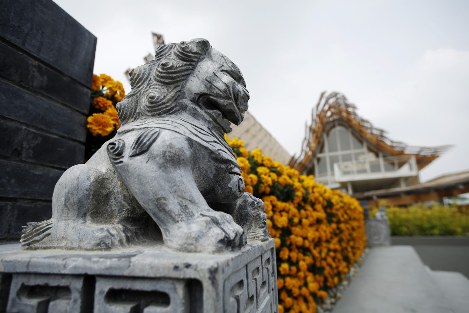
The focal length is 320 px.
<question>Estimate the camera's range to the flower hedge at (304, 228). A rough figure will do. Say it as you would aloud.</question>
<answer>One hundred twenty-six centimetres</answer>
